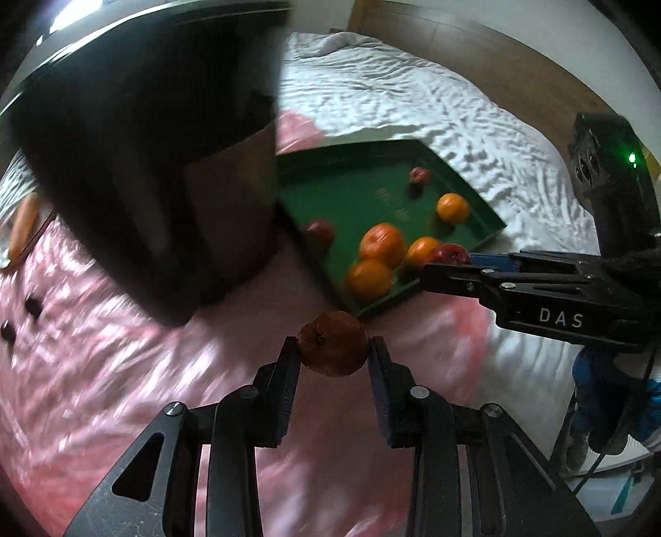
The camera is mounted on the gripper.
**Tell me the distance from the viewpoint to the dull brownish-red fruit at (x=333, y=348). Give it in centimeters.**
approximately 10.0 centimeters

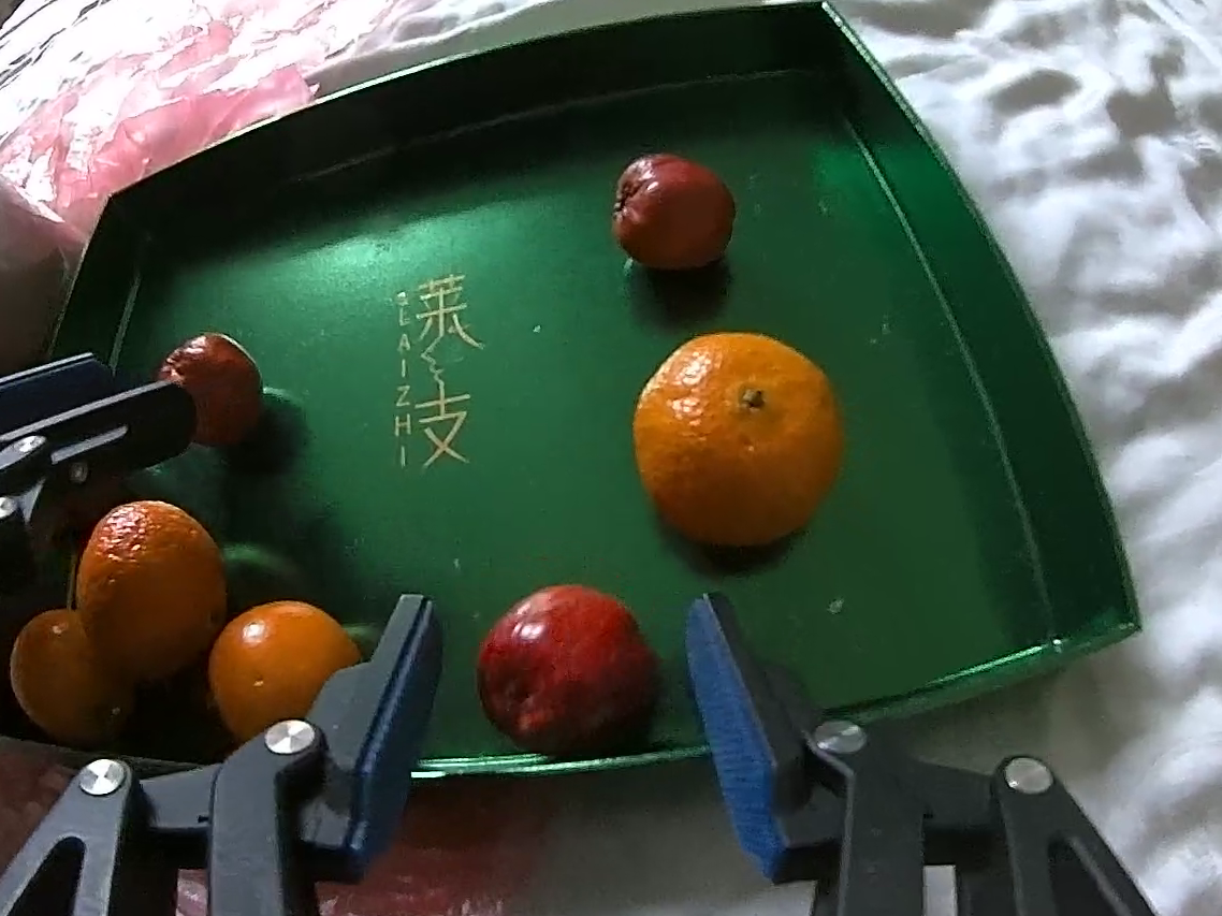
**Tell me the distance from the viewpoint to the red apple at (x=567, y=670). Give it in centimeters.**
approximately 11.2 centimeters

